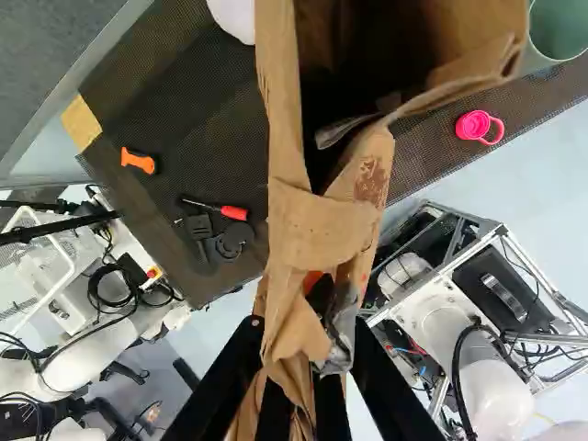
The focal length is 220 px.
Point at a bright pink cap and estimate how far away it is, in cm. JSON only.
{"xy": [475, 125], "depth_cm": 39.9}
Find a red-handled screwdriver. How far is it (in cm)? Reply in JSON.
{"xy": [234, 211], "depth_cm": 50.5}
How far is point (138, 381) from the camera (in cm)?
162.2
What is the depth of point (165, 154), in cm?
51.7
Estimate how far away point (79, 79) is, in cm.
51.0
